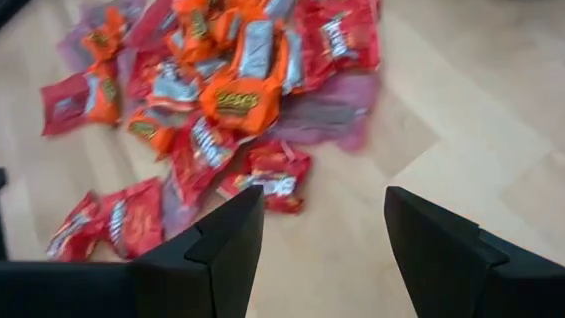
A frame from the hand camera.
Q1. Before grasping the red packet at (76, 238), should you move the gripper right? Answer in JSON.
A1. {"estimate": false}

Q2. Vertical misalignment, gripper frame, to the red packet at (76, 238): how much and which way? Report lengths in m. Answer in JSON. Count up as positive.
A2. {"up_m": -0.137}

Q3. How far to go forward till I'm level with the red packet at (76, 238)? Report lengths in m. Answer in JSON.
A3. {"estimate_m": 0.153}

